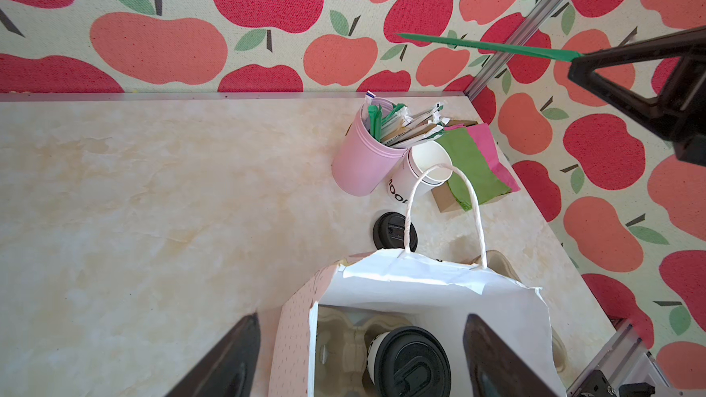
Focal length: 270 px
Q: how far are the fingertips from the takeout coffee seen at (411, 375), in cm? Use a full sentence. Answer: Distance from the claw tips to the takeout coffee seen at (411, 375) is estimated at 25.4 cm.
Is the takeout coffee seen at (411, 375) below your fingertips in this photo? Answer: Yes.
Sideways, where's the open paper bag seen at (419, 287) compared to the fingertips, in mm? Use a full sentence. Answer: The sideways correction needed to align the end effector with the open paper bag seen at (419, 287) is 65 mm right.
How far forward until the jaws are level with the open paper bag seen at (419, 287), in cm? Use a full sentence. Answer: Looking down the gripper's axis, the fingertips are behind the open paper bag seen at (419, 287) by 14.2 cm.
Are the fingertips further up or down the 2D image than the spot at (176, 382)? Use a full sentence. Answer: In the 2D image, the fingertips appear further up.
